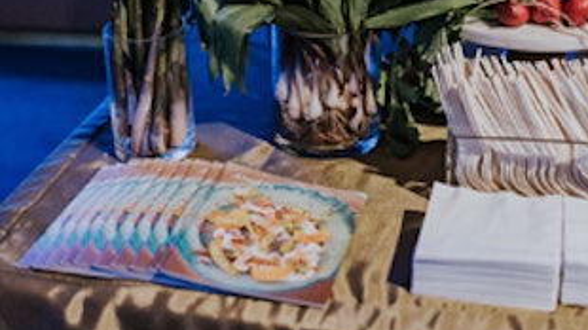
[request] how far is the glass vase @ (148, 95) from pixel (329, 251) in real life
(Unit: feet)
[reply] Pixel (329, 251) and the glass vase @ (148, 95) sit about 0.8 feet from each other.
[request] Could you estimate how far the bundle of wooden stirrers @ (568, 124) is from the camera? (Unit: feet)
[reply] Relative to the camera, the bundle of wooden stirrers @ (568, 124) sits at a depth of 4.6 feet.
[request] What's the camera depth reading for pixel (401, 281)? (Unit: feet)
[reply] Pixel (401, 281) is at a depth of 4.4 feet.
[request] Depth of the tall glass vase with asparagus @ (148, 46) from the viewer? (Unit: feet)
[reply] The z-distance from the camera to the tall glass vase with asparagus @ (148, 46) is 4.8 feet.
[request] Say the depth of the white ceramic plate @ (575, 38). (Unit: feet)
[reply] From where the picture was taken, the white ceramic plate @ (575, 38) is about 4.9 feet away.
